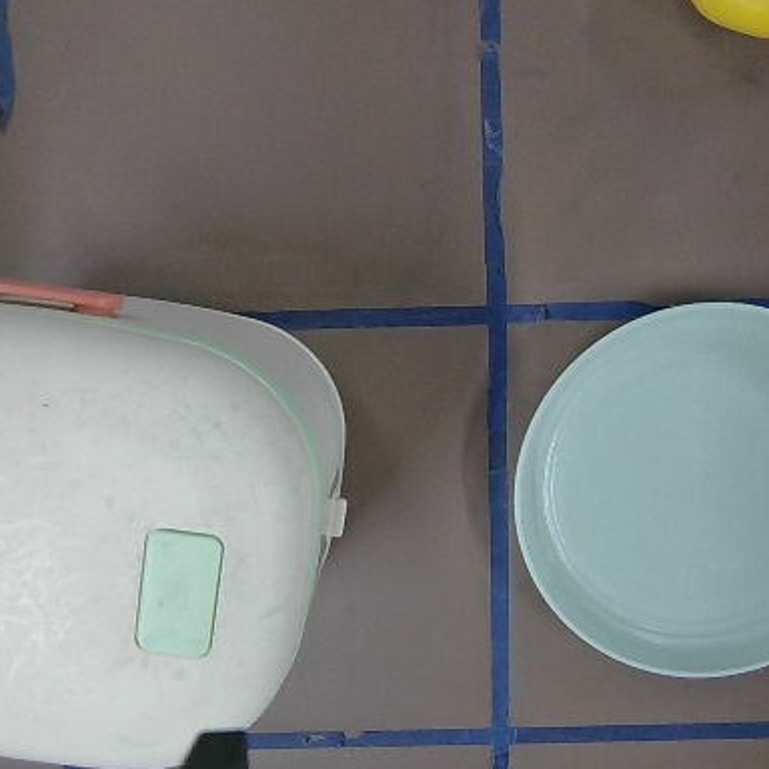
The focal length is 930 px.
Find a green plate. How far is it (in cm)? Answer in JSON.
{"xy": [707, 479], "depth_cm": 49.2}
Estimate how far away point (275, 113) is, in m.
0.467
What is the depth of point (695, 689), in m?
0.523
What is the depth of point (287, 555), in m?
0.325
